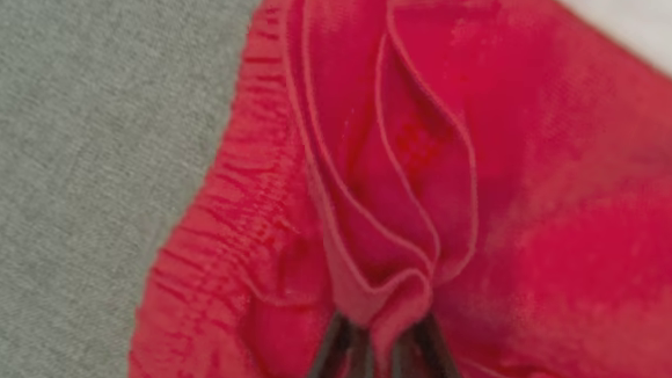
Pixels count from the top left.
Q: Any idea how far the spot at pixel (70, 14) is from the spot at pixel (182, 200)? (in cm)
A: around 5.7 centimetres
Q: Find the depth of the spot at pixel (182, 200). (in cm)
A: around 14.4 centimetres
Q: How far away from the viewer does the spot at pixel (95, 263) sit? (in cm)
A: around 14.5 centimetres
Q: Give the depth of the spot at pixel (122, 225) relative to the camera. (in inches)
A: around 5.7 inches
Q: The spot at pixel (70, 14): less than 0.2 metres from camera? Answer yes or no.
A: yes
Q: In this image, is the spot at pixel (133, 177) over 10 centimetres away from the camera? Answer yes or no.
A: yes
